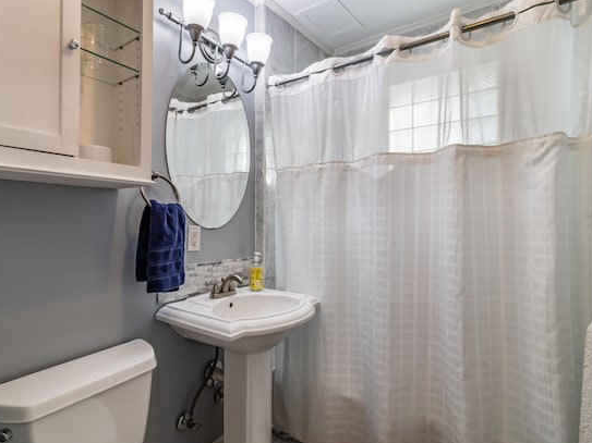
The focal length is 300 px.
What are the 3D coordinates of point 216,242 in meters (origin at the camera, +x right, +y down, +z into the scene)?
(-0.41, 0.11, 1.53)

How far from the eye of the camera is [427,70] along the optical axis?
131 cm

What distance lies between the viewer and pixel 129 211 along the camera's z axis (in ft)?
3.78

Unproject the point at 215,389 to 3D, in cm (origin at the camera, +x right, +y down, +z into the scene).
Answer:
(-41, 86, 152)

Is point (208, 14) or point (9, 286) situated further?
point (208, 14)

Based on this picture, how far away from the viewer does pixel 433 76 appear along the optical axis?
1295 mm

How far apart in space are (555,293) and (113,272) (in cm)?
161

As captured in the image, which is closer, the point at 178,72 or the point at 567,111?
the point at 567,111

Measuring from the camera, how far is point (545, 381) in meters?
1.08

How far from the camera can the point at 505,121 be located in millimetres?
1163

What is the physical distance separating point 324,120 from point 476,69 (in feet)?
2.26

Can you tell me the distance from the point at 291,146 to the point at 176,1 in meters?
0.85

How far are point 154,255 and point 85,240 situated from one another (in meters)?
0.23

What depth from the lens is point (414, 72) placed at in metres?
1.34

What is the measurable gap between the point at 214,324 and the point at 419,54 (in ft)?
4.71

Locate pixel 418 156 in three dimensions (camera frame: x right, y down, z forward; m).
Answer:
(0.54, -0.29, 1.34)

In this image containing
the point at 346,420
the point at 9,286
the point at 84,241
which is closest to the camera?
the point at 9,286

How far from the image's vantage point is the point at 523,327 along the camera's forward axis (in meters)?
1.15

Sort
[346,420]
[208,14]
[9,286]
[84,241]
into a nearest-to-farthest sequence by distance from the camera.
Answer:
[9,286], [84,241], [208,14], [346,420]

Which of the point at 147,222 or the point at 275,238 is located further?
the point at 275,238

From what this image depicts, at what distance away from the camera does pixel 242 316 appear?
1417 mm

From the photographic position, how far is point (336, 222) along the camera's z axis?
60.9 inches

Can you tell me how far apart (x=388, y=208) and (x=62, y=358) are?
136cm
